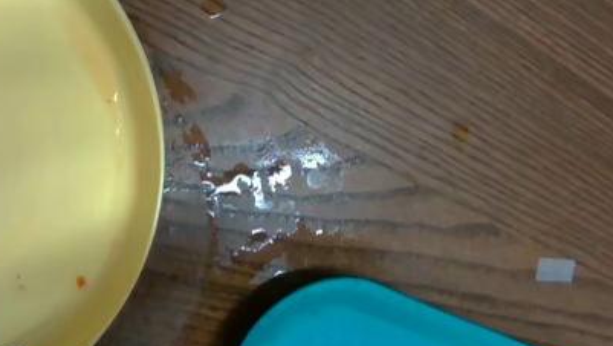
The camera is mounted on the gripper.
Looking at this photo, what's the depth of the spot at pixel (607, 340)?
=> about 0.288 m
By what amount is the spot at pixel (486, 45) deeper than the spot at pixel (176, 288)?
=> about 0.054 m
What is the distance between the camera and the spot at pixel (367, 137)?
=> about 0.230 m
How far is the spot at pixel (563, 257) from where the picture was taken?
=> about 0.274 m
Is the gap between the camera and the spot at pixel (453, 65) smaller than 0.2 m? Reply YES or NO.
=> NO
